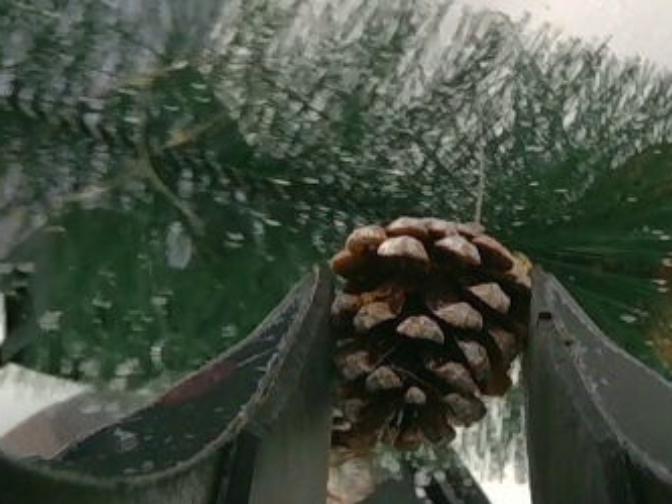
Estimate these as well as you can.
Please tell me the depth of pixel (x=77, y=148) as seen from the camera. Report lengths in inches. about 6.9 in
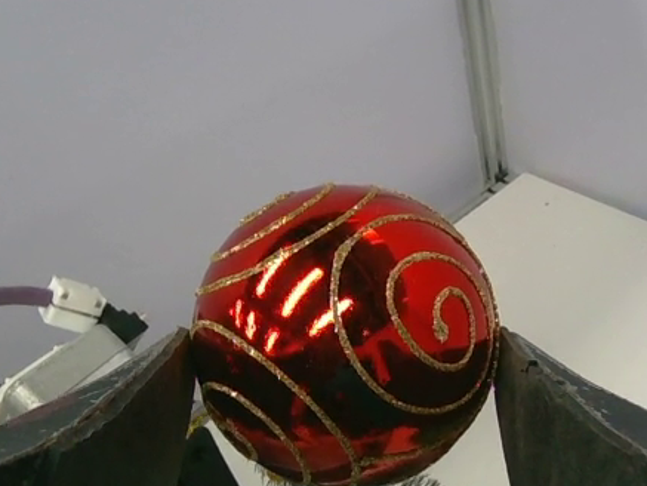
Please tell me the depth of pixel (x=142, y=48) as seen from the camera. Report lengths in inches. about 22.9 in
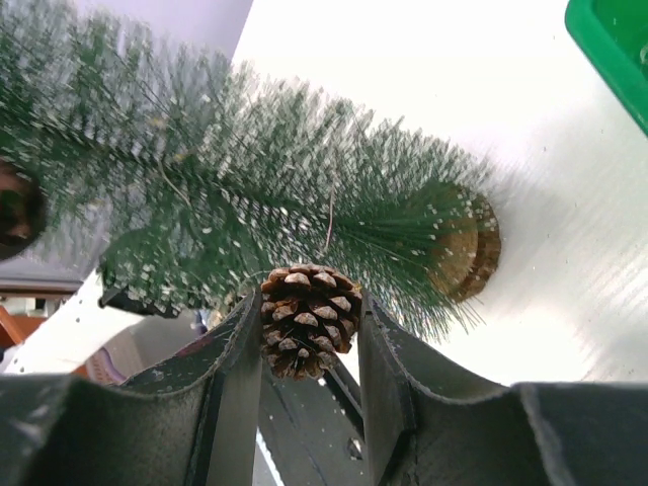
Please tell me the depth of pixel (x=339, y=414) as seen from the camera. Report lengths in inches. about 13.8 in
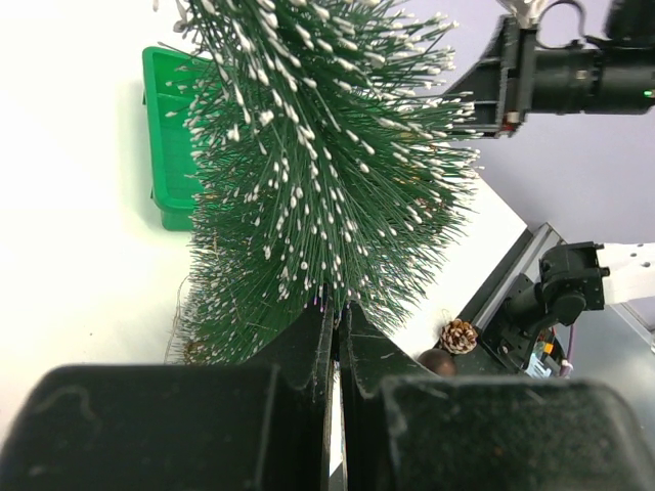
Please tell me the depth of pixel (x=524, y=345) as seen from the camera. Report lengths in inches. about 22.6 in
